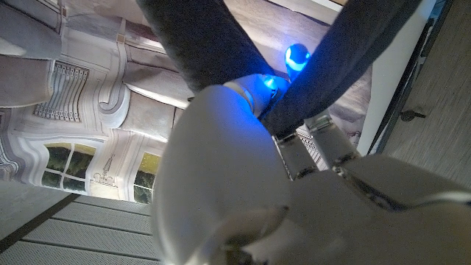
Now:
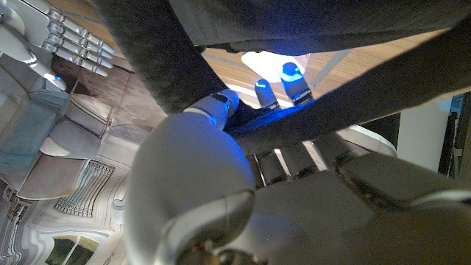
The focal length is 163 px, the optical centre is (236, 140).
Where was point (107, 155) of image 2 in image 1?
[74, 55]
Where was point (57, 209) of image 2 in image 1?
[38, 115]
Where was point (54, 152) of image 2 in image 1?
[4, 49]
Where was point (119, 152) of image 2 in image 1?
[89, 51]
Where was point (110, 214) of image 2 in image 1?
[99, 118]
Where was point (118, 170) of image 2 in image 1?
[94, 72]
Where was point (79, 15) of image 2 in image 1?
out of view
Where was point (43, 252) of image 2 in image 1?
[41, 160]
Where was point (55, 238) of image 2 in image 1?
[48, 146]
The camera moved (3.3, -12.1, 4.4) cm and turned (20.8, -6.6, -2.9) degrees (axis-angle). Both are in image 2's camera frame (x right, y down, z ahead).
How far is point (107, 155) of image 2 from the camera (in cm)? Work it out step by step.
Same point in image 1: (74, 55)
Lens distortion: small, but non-square pixels can throw off triangulation
Depth by eye ≈ 64.2 cm
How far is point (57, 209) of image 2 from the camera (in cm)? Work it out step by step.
Same point in image 1: (38, 115)
Lens distortion: small, but non-square pixels can throw off triangulation
Depth by eye ≈ 59.0 cm
